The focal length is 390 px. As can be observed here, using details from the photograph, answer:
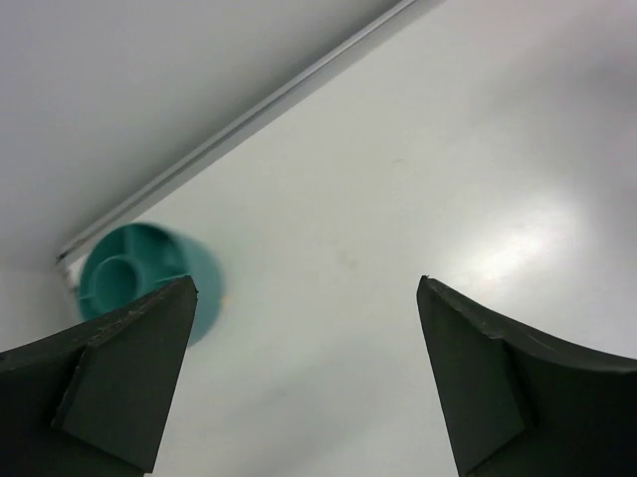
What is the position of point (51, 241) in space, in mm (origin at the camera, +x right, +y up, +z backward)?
(-418, -4, -595)

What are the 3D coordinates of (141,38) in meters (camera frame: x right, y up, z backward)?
(-0.190, 0.211, -0.406)

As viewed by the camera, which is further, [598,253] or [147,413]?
[598,253]

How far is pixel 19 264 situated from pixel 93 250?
0.255 metres

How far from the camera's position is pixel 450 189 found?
46.2 cm

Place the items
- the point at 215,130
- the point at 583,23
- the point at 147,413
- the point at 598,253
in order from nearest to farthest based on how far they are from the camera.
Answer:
the point at 147,413, the point at 598,253, the point at 583,23, the point at 215,130

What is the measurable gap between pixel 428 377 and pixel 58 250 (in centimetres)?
58.6

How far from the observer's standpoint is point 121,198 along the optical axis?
23.46 inches

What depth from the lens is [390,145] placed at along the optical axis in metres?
0.490

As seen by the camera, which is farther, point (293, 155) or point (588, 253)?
point (293, 155)

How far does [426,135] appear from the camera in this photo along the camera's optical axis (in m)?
0.482

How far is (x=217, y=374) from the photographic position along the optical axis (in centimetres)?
48.4

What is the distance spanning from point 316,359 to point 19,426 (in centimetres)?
41.4

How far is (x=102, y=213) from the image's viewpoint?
0.599 meters

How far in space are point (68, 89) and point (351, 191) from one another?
0.333 meters

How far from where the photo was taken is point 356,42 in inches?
21.56

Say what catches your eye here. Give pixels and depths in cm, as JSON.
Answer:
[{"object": "round teal plastic bowl", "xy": [128, 264], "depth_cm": 43.7}]

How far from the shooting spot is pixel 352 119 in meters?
0.509
